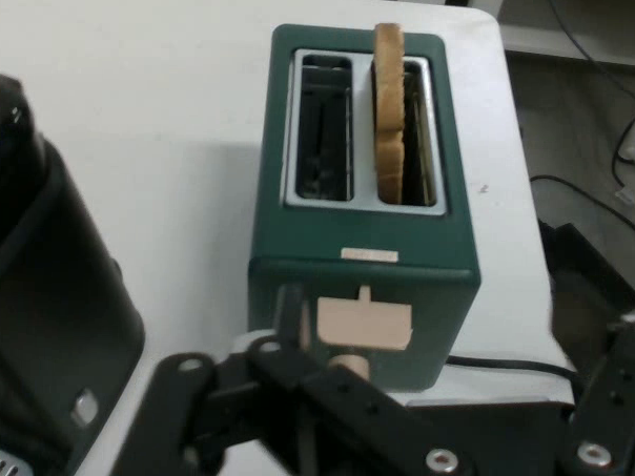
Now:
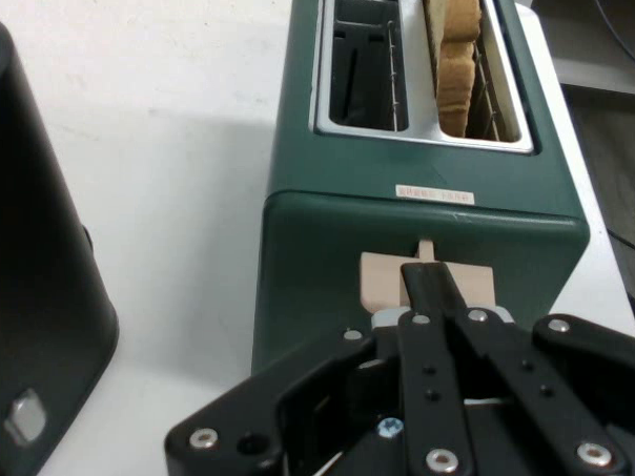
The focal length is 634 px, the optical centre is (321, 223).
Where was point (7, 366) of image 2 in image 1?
[71, 378]
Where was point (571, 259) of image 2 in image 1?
[468, 295]
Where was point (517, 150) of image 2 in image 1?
[434, 213]
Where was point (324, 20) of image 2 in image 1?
[293, 96]
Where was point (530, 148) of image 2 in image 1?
[443, 211]
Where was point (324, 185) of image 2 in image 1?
[290, 250]
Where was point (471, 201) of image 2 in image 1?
[396, 258]
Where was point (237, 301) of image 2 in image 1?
[235, 305]
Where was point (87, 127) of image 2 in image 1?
[105, 155]
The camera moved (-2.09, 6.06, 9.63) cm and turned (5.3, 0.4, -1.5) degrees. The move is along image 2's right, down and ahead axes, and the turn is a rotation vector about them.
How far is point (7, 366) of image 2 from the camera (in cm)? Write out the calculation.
Match in image 1: (71, 378)
Lens distortion: small
Corrected for the turn = (71, 378) rotated by (-5.3, -0.4, 1.5) degrees = (54, 435)
Parallax in y = 435 - 366 = 69 px
Pixels from centre = 435 - 223 = 212 px
Depth = (focal length * move down - pixels from centre * move ahead) / parallax = (634 * 6.06 - 212 * 9.63) / 69 = (3842.04 - 2041.56) / 69 = 1800.48 / 69 = 26.1 cm
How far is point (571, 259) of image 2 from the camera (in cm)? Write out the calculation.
Match in image 1: (468, 295)
Lens distortion: small
Corrected for the turn = (468, 295) rotated by (-5.3, -0.4, 1.5) degrees = (463, 359)
Parallax in x = 463 - 571 = -108 px
Pixels from centre = 463 - 321 = 142 px
Depth = (focal length * move right - pixels from centre * move ahead) / parallax = (634 * (-2.09) - 142 * 9.63) / (-108) = (-1325.06 - 1367.46) / (-108) = -2692.52 / (-108) = 24.9 cm
